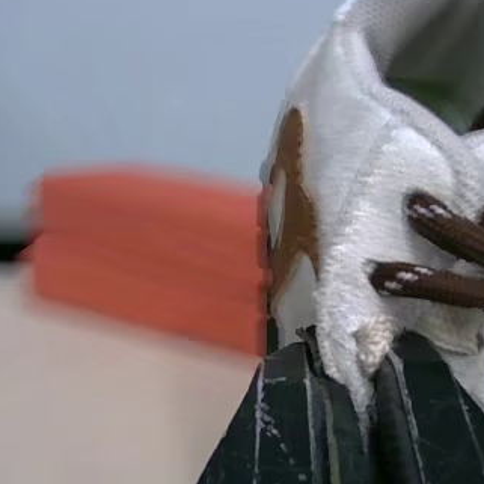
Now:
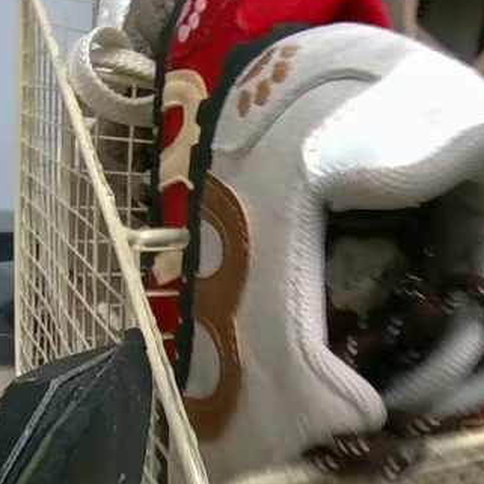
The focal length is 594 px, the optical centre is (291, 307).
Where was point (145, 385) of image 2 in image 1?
on the gripper
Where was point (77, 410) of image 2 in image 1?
on the gripper
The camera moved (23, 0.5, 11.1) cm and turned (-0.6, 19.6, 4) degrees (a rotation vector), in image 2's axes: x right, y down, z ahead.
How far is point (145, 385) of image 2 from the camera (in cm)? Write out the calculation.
In image 1: it moves with the camera, so can't triangulate
Depth by eye ≈ 9.8 cm
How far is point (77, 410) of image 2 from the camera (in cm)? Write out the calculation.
In image 1: it moves with the camera, so can't triangulate
Depth by eye ≈ 7.0 cm
